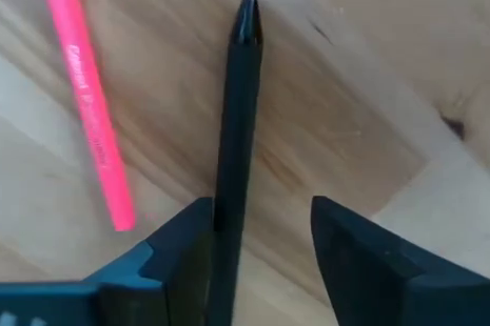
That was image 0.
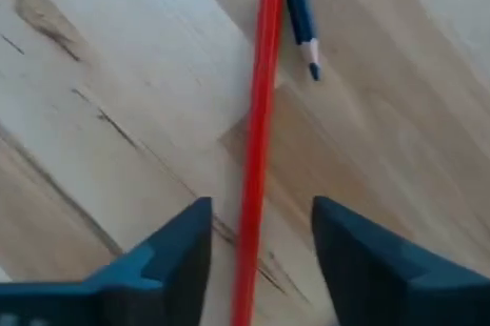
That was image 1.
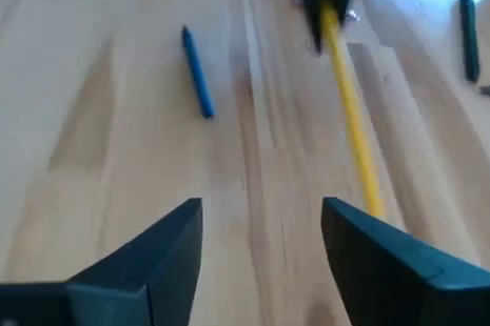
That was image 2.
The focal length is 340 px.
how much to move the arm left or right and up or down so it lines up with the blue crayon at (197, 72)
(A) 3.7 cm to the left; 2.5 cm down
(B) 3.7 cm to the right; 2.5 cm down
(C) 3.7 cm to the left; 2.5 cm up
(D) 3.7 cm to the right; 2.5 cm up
(C) 3.7 cm to the left; 2.5 cm up
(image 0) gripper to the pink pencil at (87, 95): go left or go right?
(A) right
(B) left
(B) left
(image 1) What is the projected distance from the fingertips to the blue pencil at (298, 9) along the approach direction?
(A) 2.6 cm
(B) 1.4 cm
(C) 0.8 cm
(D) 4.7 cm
(A) 2.6 cm
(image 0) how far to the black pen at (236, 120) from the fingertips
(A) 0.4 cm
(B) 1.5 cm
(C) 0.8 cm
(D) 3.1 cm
(D) 3.1 cm
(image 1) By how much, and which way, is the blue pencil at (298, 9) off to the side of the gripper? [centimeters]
1.1 cm to the right
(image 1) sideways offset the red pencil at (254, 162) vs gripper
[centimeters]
0.4 cm to the left
